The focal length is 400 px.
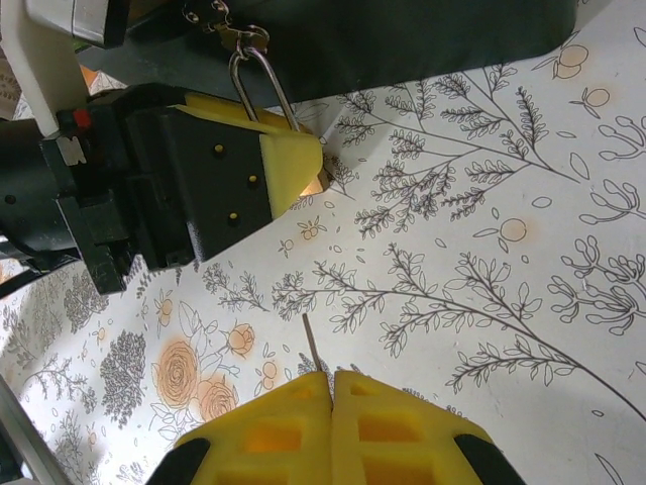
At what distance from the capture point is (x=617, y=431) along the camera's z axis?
0.119 meters

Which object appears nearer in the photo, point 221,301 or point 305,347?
point 305,347

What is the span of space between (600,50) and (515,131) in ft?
0.128

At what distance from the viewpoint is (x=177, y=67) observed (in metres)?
0.198

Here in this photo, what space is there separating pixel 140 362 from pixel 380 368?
0.177m

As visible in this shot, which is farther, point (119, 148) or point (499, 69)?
point (499, 69)

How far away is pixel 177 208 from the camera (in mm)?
153

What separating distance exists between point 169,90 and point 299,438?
0.160m

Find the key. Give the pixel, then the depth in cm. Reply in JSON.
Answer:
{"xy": [312, 346], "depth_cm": 18.7}

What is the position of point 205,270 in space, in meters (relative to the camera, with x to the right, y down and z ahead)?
(-0.074, 0.017, 0.243)

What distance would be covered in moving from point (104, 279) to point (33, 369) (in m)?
0.290

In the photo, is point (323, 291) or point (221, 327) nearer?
point (323, 291)

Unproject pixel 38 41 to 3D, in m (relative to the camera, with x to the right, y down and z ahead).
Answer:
(-0.095, -0.066, 0.129)

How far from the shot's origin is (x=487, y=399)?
5.53 inches

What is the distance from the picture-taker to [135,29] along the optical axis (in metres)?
0.171

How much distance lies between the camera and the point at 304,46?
171 millimetres

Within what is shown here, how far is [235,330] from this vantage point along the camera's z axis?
21.7cm

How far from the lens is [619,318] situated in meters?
0.124
